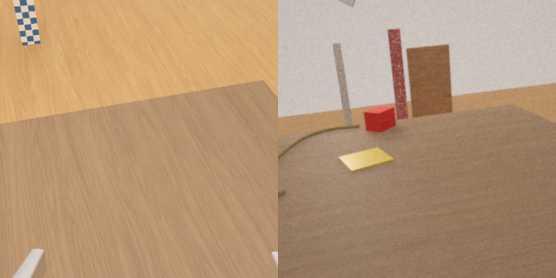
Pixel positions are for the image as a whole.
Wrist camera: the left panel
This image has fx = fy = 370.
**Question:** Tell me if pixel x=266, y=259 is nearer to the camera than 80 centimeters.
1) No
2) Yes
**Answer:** 2)

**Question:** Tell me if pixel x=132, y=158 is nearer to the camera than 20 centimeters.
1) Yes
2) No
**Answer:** 2)

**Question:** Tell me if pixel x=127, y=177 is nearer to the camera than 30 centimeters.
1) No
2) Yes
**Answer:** 1)

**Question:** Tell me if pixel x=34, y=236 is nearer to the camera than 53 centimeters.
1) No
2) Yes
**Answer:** 2)

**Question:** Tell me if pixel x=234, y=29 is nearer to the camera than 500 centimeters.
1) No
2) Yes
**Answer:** 2)

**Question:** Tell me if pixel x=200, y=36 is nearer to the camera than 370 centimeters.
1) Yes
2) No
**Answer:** 1)

